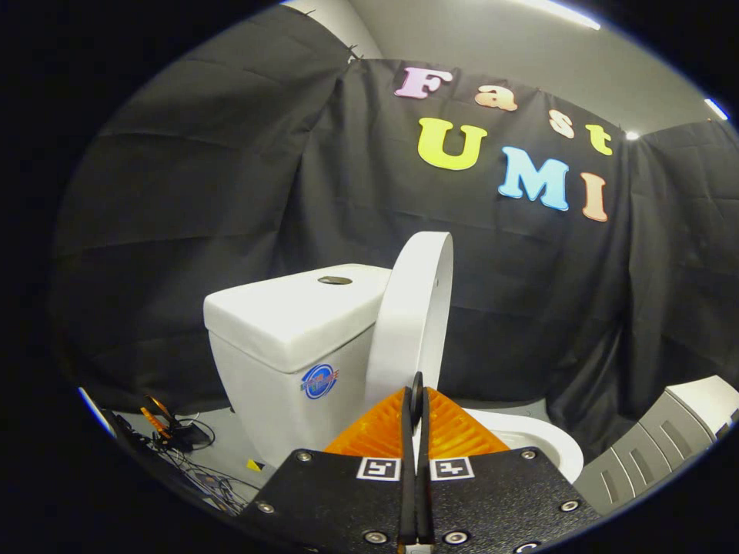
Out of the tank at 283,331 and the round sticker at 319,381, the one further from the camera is the round sticker.
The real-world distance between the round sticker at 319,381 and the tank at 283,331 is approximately 66 millimeters.
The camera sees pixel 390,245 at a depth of 1037 millimeters.
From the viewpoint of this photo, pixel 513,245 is 939 millimeters away.
